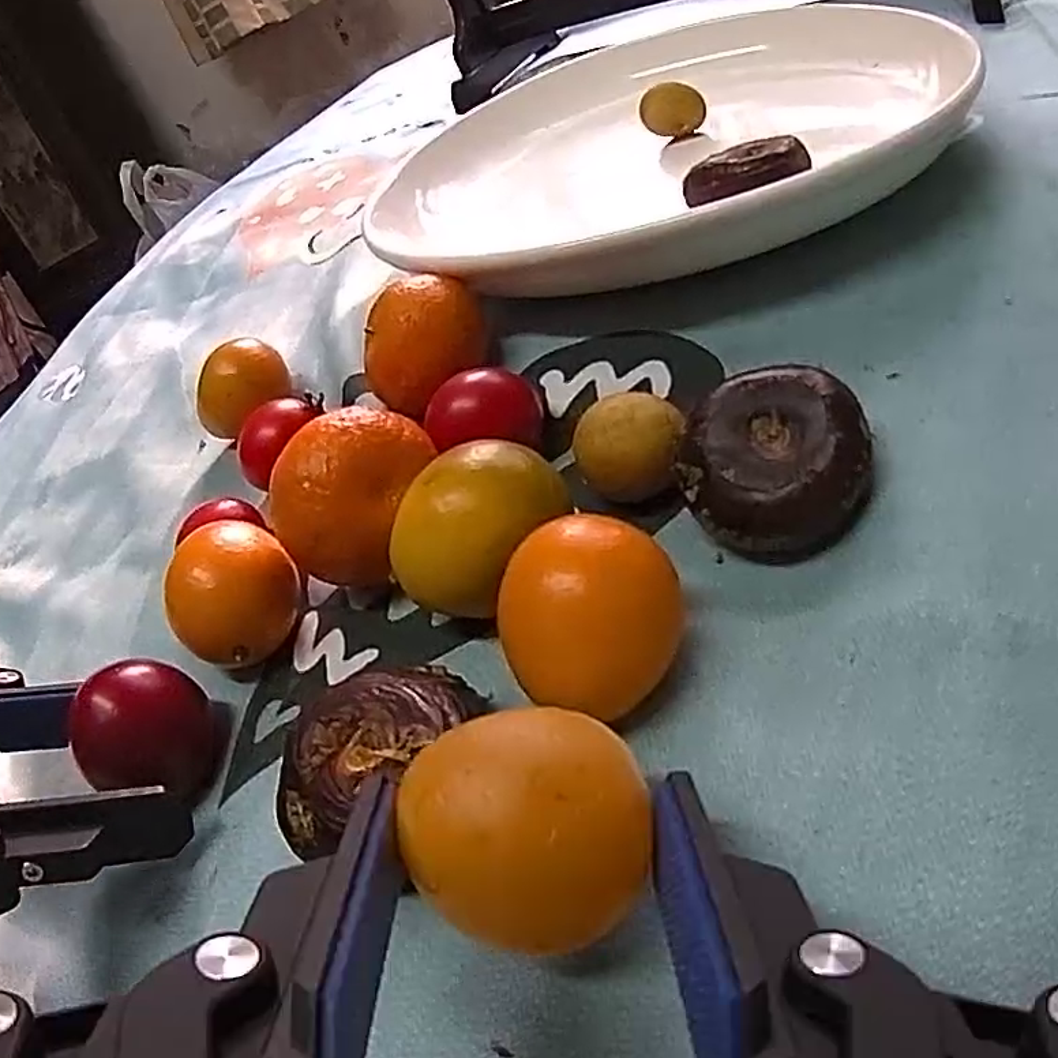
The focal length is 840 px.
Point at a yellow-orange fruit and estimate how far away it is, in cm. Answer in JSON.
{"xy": [522, 826], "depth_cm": 10.6}
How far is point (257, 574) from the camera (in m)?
0.207
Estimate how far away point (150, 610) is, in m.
0.263
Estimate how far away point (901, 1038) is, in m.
0.063
